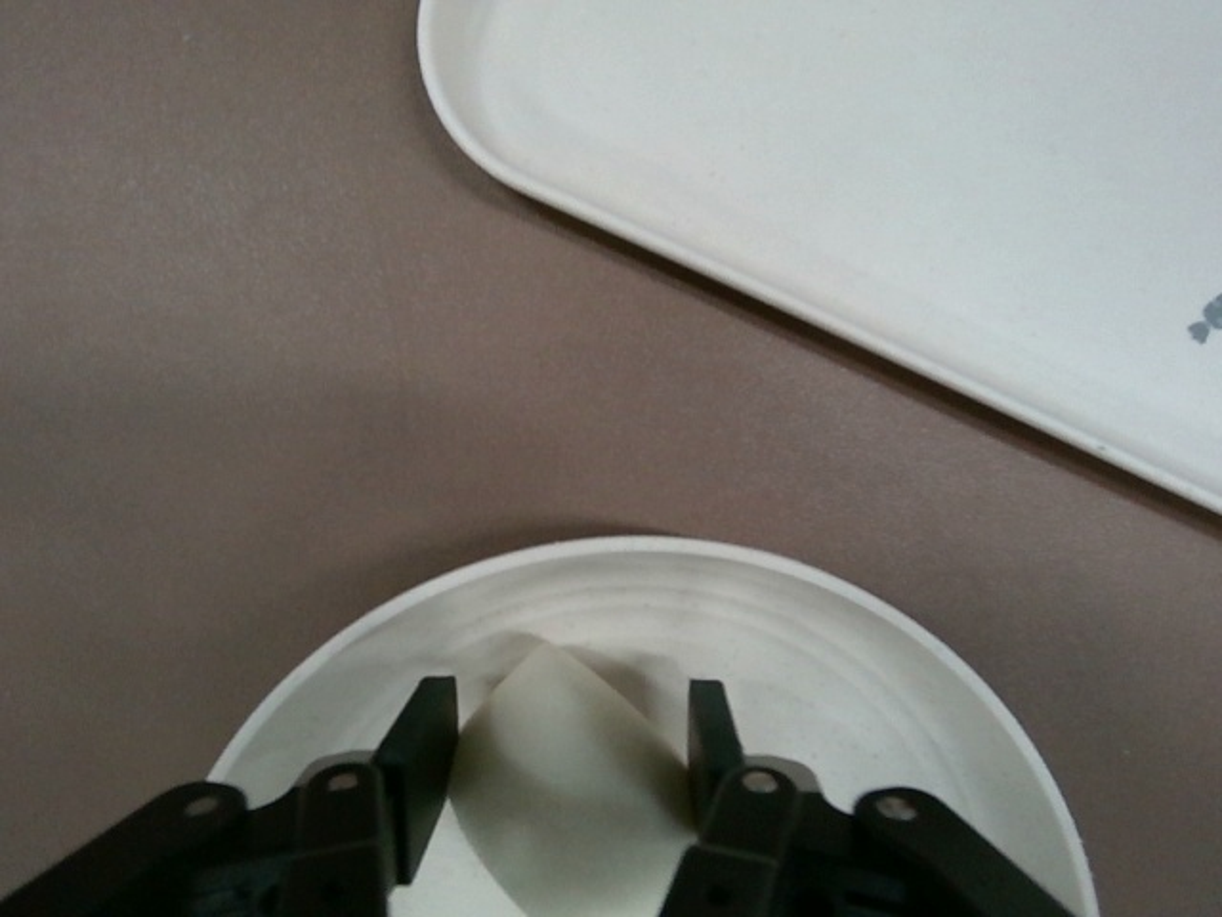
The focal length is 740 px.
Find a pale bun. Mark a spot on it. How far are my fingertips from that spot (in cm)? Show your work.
Where the fingertips would meet: at (570, 746), depth ~ 16.4 cm
Pale bun: at (562, 767), depth ~ 13.5 cm
Forward = object depth - fingertip depth = 13.5 - 16.4 = -2.9 cm
Right of the fingertips ~ 0.0 cm
Down from the fingertips ~ -0.7 cm
Distance = sqrt(forward**2 + right**2 + down**2) = sqrt((-2.9)**2 + 0.0**2 + (-0.7)**2) = 3.0 cm
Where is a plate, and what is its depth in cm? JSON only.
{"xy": [900, 650], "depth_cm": 16.0}
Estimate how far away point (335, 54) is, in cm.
16.3
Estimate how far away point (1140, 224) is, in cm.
16.8
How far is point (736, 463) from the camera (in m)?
0.171
